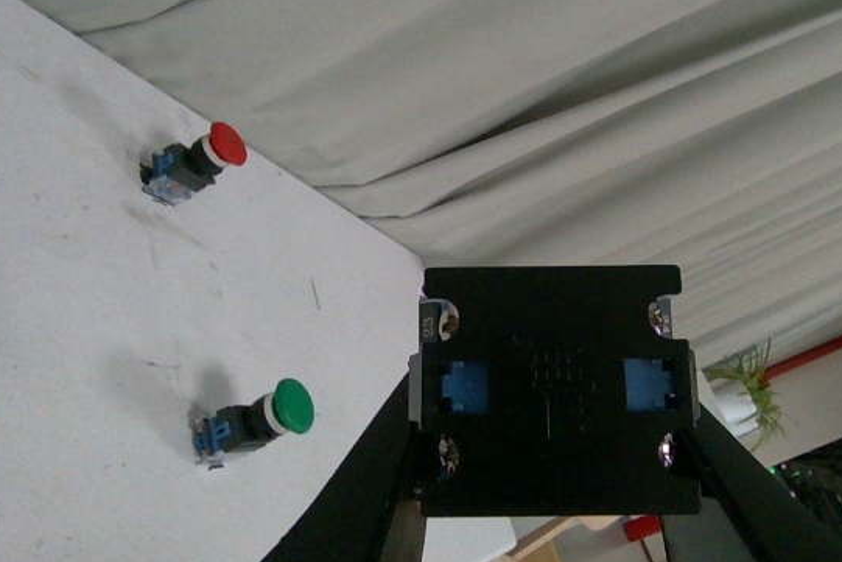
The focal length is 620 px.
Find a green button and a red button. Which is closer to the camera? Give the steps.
Green button: pixel (293, 402), depth ≈ 40.7 cm
Red button: pixel (226, 144), depth ≈ 48.0 cm
Comparison: 40.7 < 48.0
Answer: green button
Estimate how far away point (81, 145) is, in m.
0.439
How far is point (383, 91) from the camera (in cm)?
62.4
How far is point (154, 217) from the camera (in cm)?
47.9
